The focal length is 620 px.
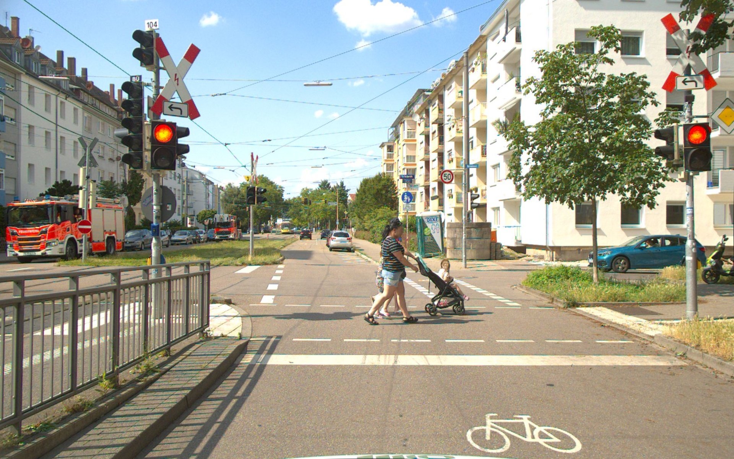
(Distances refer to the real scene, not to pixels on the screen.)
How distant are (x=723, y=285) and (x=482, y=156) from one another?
89.1 ft

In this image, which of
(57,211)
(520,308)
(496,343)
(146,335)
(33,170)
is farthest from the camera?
(33,170)

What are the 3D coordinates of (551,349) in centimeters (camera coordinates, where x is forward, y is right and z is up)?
(781, 225, -149)

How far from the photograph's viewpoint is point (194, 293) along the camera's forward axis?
7.56 meters

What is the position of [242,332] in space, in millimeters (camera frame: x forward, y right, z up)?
(8590, -1814, -1417)

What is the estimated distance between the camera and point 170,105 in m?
10.1

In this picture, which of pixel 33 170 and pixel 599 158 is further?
pixel 33 170

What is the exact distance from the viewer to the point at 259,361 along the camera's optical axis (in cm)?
705

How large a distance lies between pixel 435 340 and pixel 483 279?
11.9m

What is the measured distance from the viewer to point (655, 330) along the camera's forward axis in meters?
9.08

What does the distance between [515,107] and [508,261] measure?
13.4 meters

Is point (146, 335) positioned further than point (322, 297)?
No

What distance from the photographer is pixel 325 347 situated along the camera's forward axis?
25.6 ft

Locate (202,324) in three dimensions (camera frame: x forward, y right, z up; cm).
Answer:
(802, -221, -123)

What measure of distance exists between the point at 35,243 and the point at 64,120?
117ft

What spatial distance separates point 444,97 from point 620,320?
50.1 meters

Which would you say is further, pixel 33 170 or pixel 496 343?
pixel 33 170

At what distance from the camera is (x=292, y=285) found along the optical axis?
16380mm

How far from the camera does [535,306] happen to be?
1231 cm

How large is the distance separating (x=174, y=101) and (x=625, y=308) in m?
9.02

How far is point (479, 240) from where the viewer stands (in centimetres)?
2965

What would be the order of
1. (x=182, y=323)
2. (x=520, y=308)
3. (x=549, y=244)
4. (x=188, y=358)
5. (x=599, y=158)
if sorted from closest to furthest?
(x=188, y=358)
(x=182, y=323)
(x=520, y=308)
(x=599, y=158)
(x=549, y=244)

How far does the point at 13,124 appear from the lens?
50313 mm
